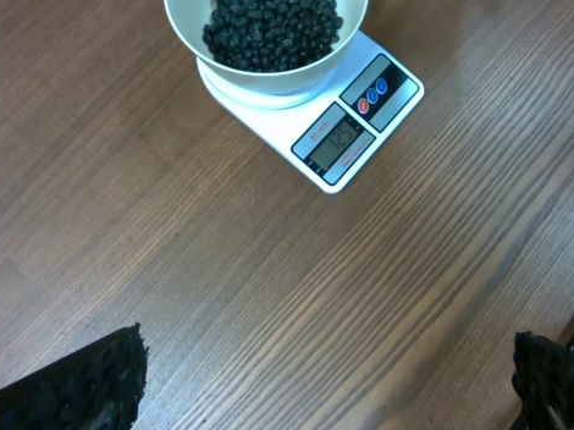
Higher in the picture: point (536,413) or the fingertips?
The fingertips.
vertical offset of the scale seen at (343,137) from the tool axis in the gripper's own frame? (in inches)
1.3 in down.
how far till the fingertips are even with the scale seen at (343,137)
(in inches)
12.1 in.
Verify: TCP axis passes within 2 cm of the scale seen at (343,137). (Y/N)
N.
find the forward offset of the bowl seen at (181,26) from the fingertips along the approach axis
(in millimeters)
281 mm.
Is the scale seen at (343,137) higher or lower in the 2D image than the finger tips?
Higher.
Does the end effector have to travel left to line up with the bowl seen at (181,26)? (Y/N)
Y.
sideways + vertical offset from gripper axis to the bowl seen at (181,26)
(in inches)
5.0 in left, 2.6 in up.
